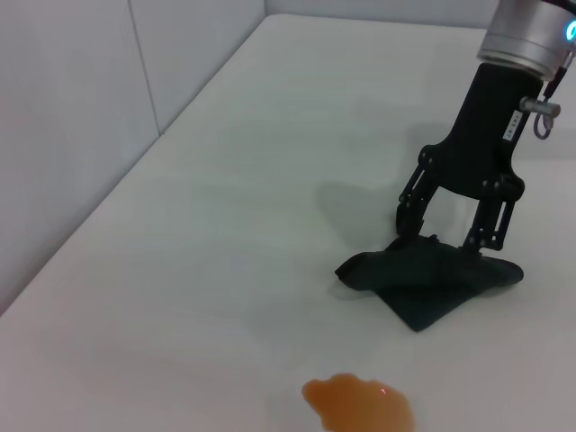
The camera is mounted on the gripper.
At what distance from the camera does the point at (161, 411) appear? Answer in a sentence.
The point at (161, 411) sits about 0.404 m away.
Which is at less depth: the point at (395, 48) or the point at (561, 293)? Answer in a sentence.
The point at (561, 293) is nearer.
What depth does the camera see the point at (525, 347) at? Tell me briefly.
Estimated at 0.434 m.
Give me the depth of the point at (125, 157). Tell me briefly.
0.625 m or so.
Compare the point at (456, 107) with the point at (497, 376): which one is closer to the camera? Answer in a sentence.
The point at (497, 376) is in front.
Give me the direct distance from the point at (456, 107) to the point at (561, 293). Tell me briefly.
roughly 0.315 m
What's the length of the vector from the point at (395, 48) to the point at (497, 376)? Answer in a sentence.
My estimate is 0.578 m.
